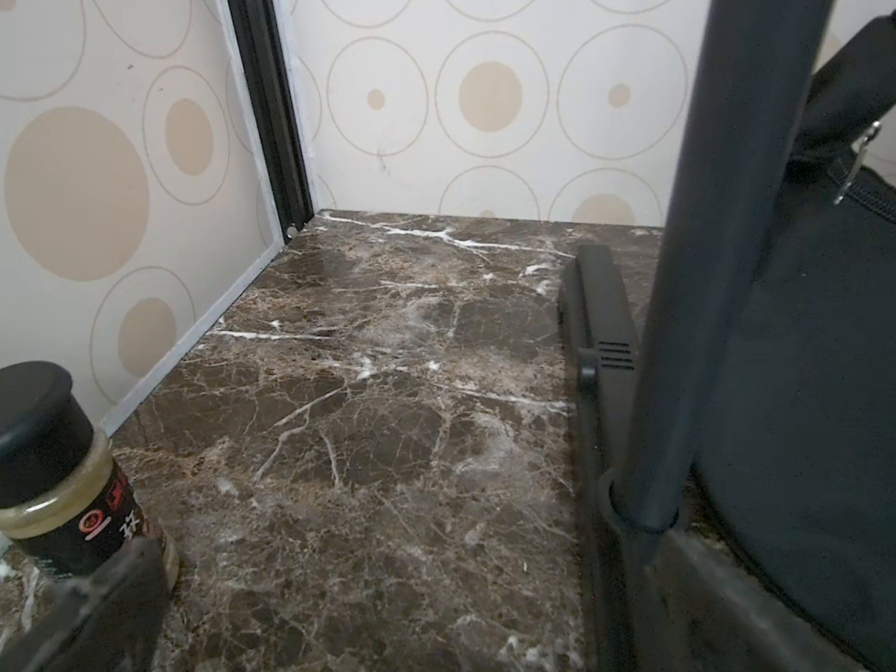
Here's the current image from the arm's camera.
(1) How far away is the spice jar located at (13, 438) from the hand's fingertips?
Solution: Something like 132 mm.
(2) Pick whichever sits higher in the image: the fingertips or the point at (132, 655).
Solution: In the image, the fingertips appear higher than the point at (132, 655).
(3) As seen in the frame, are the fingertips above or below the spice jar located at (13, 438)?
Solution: The fingertips appear below the spice jar located at (13, 438) in the frame.
